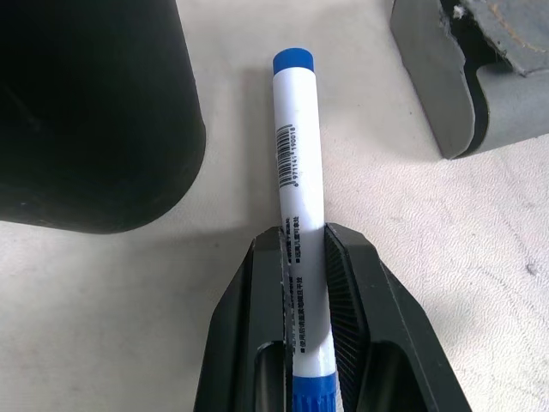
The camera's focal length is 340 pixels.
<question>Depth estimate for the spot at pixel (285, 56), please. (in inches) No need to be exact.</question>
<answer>roughly 4 inches</answer>
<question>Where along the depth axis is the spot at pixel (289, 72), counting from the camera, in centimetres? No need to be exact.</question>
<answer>roughly 11 centimetres</answer>
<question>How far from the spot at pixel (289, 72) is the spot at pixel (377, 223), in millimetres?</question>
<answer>roughly 55 millimetres</answer>
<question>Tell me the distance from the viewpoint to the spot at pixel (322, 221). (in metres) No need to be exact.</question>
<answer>roughly 0.10 metres</answer>
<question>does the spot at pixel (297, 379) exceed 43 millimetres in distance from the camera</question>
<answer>yes</answer>
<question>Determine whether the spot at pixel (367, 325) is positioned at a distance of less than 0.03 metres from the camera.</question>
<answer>no</answer>
